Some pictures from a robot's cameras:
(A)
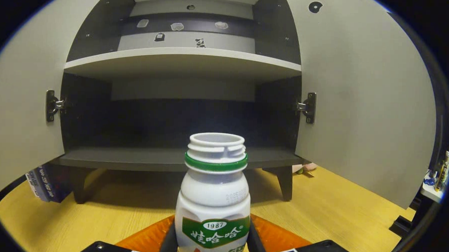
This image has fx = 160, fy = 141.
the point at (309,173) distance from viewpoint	47 centimetres.
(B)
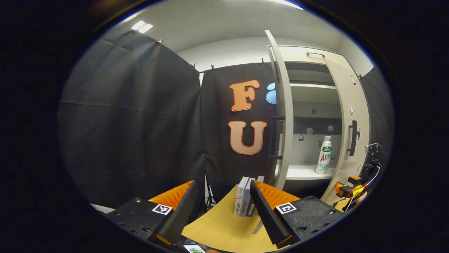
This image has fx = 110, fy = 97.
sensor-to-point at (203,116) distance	108 centimetres.
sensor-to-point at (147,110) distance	52 centimetres.
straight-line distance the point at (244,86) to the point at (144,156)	102 centimetres.
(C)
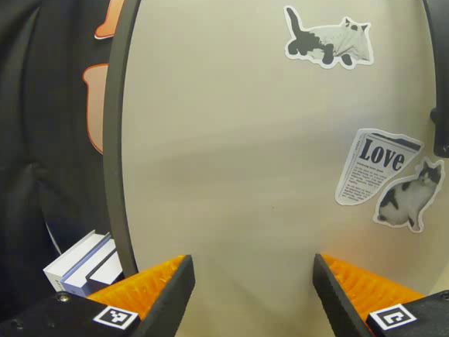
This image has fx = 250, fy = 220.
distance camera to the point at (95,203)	79 centimetres.
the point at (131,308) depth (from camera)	9 centimetres.
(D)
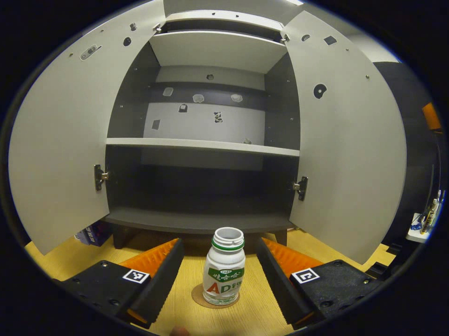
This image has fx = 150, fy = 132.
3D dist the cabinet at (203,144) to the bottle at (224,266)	24 centimetres.
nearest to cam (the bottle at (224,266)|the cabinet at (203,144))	The bottle.
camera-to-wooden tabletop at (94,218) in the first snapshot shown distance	18 centimetres.
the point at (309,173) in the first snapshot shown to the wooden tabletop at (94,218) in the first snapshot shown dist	62 centimetres.
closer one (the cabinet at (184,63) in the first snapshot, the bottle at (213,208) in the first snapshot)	The bottle.
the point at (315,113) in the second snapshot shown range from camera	55 centimetres.
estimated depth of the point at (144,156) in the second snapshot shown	48 centimetres.
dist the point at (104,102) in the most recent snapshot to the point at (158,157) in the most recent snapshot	33 centimetres.
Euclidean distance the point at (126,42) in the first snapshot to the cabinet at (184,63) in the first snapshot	37 centimetres.
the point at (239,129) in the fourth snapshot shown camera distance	59 centimetres.
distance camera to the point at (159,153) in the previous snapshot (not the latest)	17 centimetres.
